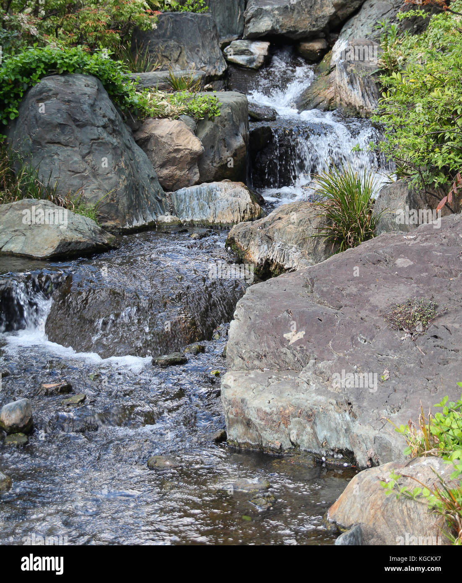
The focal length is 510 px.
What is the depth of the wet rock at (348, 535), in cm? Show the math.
Edge pixels: (334, 542), (362, 542)
True size ≈ 16.3 cm
Size in pixels = 362 - 334 = 28 px
Distance = focal length * true size / size in pixels = 510 * 16.3 / 28 = 296.9 cm
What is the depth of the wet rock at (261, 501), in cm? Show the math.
Edge pixels: (250, 500), (275, 500)
True size ≈ 18.3 cm
Size in pixels = 275 - 250 = 25 px
Distance = focal length * true size / size in pixels = 510 * 18.3 / 25 = 373.3 cm
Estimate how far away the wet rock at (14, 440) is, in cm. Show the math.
Edge pixels: (4, 440), (28, 439)
True size ≈ 21.2 cm
Size in pixels = sqrt((28 - 4)^2 + (440 - 439)^2) = 24 px
Distance = focal length * true size / size in pixels = 510 * 21.2 / 24 = 450.5 cm
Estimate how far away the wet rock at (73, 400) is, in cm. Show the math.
Edge pixels: (64, 404), (85, 395)
True size ≈ 23.1 cm
Size in pixels = sqrt((85 - 64)^2 + (404 - 395)^2) = 23 px
Distance = focal length * true size / size in pixels = 510 * 23.1 / 23 = 512.2 cm
